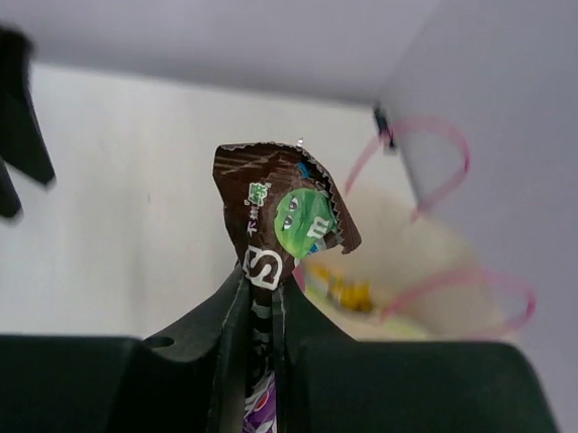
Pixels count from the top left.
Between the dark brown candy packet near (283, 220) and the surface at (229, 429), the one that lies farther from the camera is the dark brown candy packet near (283, 220).
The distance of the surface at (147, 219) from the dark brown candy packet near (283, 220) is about 0.488 m.
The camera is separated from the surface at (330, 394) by 0.035 m.
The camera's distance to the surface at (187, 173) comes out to 0.622 m.
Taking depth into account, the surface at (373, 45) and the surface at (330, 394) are 0.869 m apart.
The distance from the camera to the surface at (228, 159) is 0.121 m.
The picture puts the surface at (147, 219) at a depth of 0.564 m.
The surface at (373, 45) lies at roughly 0.808 m from the camera.
